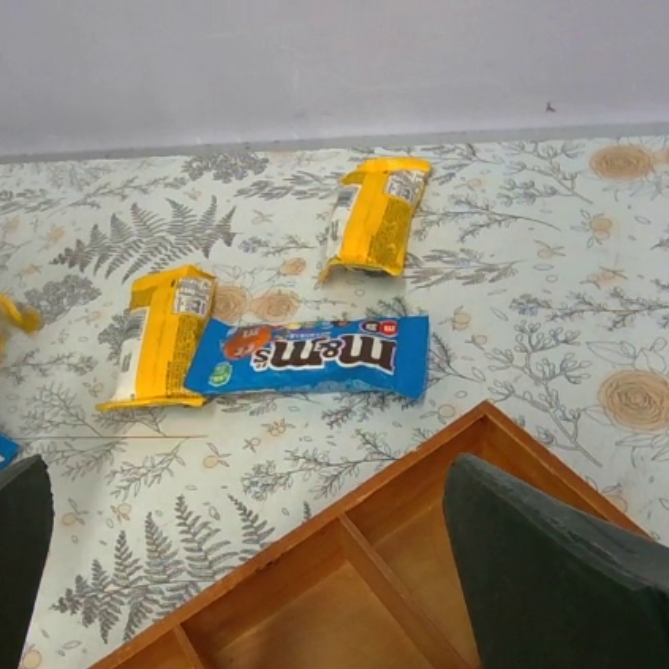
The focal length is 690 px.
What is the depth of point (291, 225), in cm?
51.1
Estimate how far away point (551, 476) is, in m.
0.29
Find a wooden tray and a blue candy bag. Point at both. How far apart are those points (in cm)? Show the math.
Wooden tray: pixel (315, 663), depth ≈ 30.5 cm
Blue candy bag: pixel (320, 356), depth ≈ 38.9 cm
Difference in the image plane ≈ 14.1 cm
Depth difference = 38.9 − 30.5 = 8.4 cm
Distance = √(difference in the image plane² + depth difference²) = √(14.1² + 8.4²) = 16.4 cm
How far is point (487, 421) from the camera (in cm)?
31.4
